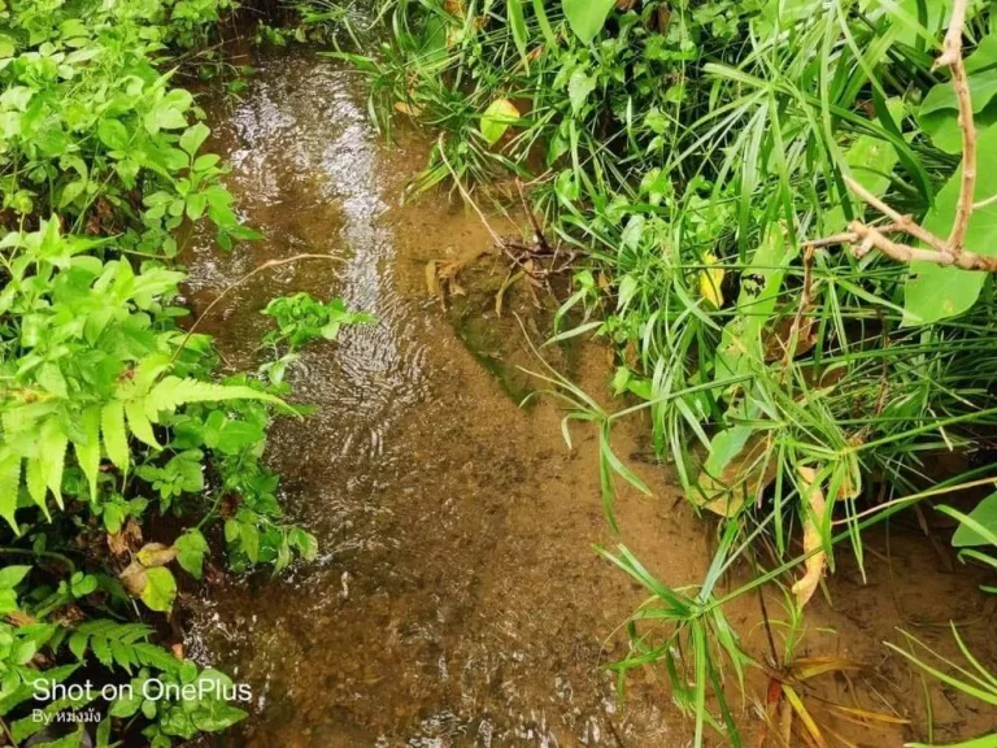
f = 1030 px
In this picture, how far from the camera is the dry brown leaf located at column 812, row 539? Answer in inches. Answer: 53
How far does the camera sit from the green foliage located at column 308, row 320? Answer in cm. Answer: 141
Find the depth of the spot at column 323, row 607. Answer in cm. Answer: 149
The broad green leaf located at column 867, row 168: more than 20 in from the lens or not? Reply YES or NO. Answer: YES.
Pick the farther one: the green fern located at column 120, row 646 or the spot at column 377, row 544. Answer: spot at column 377, row 544
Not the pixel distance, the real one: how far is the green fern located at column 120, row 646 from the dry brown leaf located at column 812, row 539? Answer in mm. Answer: 879
